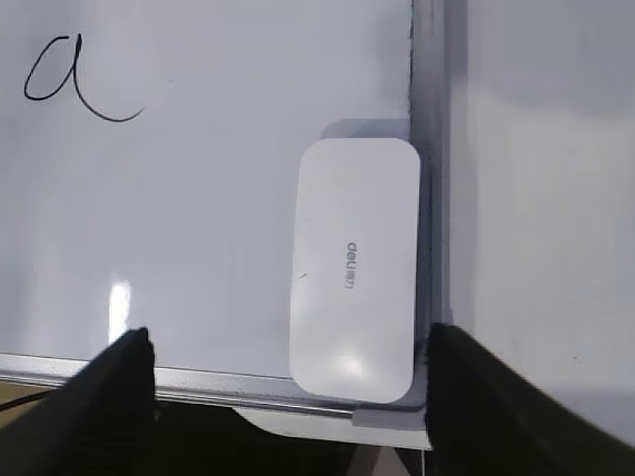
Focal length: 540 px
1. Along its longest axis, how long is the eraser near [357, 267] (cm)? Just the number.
13
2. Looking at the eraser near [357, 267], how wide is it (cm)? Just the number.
6
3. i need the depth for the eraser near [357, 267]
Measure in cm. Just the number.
27
